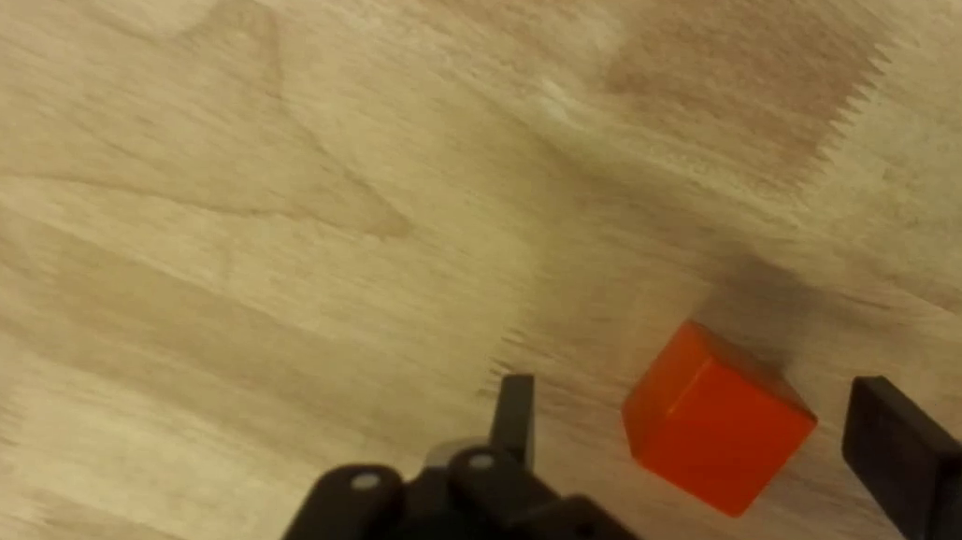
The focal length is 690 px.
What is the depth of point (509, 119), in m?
0.165
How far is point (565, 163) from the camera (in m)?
0.169
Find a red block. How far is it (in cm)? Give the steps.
Position in the image: (721, 431)
Opposite edges: (647, 370), (779, 470)
Size in the image = √((779 − 647)² + (470 − 370)²) = 166 px
Real size ≈ 4.1 cm
Depth = focal length × real size / size in the image = 690 × 4.1 / 166 = 17.0 cm
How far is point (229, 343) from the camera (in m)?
0.183
